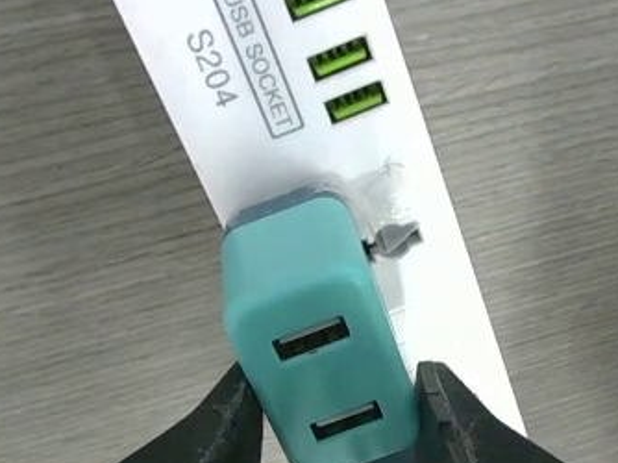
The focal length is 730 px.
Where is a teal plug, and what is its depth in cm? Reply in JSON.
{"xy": [319, 356], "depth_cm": 12.5}
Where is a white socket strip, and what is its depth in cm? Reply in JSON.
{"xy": [306, 117], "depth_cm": 14.8}
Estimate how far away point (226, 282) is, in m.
0.128
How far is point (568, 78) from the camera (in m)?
0.197
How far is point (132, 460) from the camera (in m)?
0.093
